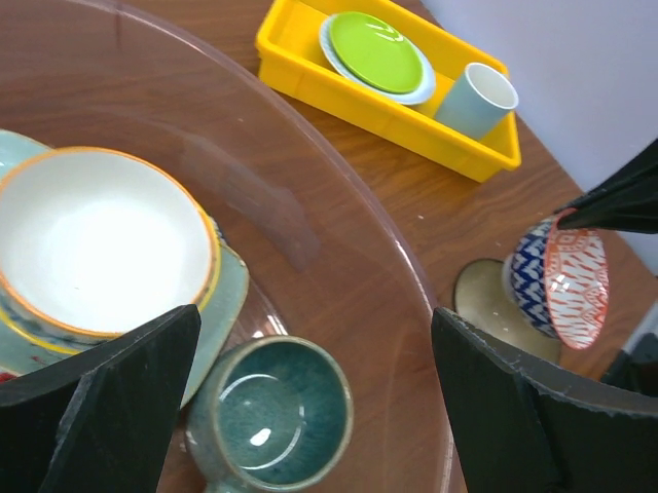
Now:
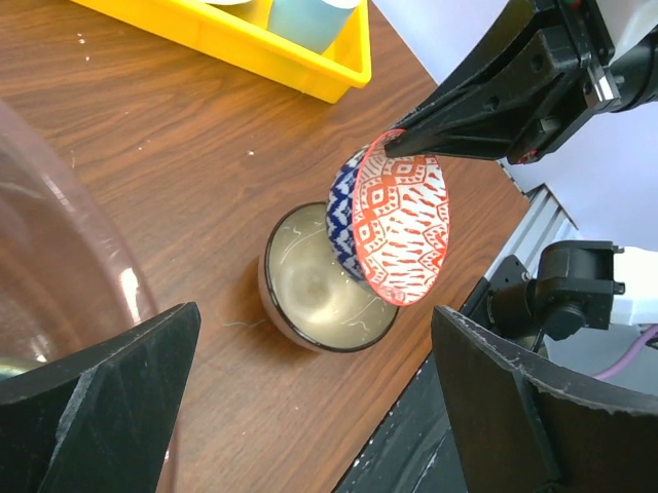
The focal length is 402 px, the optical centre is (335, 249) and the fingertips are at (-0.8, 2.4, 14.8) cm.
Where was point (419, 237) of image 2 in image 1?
[579, 296]
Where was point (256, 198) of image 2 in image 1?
[426, 253]
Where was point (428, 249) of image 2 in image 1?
[588, 306]
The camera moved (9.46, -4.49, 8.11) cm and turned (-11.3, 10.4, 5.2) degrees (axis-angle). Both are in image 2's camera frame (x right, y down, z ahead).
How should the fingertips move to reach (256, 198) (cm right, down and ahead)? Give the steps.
In image 1: (426, 253)
Lens distortion: small
Without the rotation = (426, 253) rotated by (11.3, -10.4, -5.2) degrees = (349, 169)
Shift in x = 349 − 256 = 93 px
Pixels from centre = 349 − 335 = 14 px
Depth = (focal length × move right − pixels from centre × move ahead) ÷ shift = (402 × 9.46 − 14 × 8.11) ÷ 93 = (3802.92 − 113.54) ÷ 93 = 3689.38 ÷ 93 = 39.7 cm
Right of the camera = (x − centre x) × depth ÷ focal length = (256 − 335) × 39.7 ÷ 402 = -7.8 cm
Down from the camera = (y − centre y) × depth ÷ focal length = (198 − 249) × 39.7 ÷ 402 = -5.0 cm
From the fingertips = (right, down, depth) − fingertips = (-7.8, -5.0, 39.7) − (-0.8, 2.4, 14.8) = (-7.0, -7.4, 24.9) cm
Would closing now pinch that exact spot? no
